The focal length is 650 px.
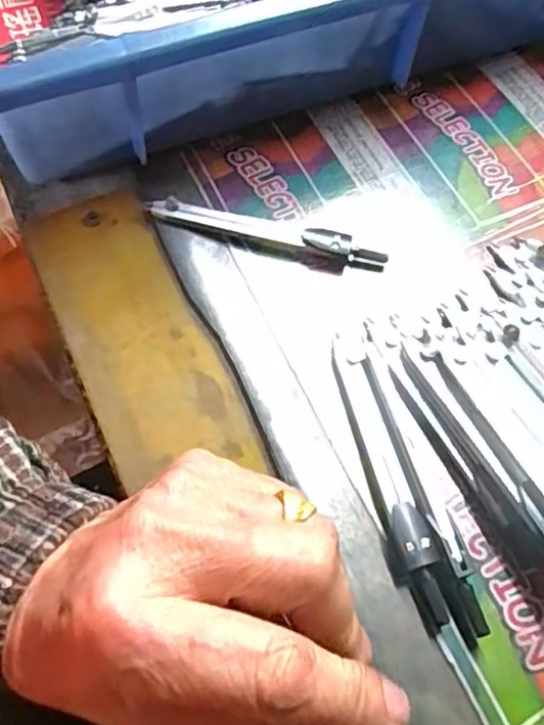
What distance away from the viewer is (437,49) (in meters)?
0.342

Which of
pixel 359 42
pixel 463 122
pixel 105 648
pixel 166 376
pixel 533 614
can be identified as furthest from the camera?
pixel 463 122

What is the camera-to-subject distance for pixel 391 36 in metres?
0.308

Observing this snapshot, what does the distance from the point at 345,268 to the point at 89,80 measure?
140 millimetres

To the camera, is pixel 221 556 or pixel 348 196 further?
pixel 348 196

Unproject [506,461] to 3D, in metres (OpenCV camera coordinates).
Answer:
(0.089, 0.036, 0.249)

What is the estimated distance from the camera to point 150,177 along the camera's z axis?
1.032 feet

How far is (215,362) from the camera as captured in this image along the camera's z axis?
0.913ft

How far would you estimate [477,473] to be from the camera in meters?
0.257

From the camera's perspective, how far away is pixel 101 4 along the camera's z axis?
1.096ft

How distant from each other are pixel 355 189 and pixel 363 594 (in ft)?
0.621

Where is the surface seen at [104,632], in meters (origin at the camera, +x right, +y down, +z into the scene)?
(-0.039, 0.062, 0.163)

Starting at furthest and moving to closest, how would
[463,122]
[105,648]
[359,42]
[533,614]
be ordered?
[463,122] → [359,42] → [533,614] → [105,648]

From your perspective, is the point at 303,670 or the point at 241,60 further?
the point at 241,60

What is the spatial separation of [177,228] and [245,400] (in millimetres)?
90

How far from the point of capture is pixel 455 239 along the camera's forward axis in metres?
0.313

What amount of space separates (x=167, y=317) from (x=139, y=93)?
0.098 meters

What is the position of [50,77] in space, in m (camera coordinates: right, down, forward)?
(-0.085, -0.110, 0.238)

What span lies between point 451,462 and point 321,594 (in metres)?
0.109

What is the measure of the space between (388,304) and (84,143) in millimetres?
160

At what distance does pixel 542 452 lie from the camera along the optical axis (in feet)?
0.796

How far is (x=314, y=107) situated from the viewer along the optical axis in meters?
0.349
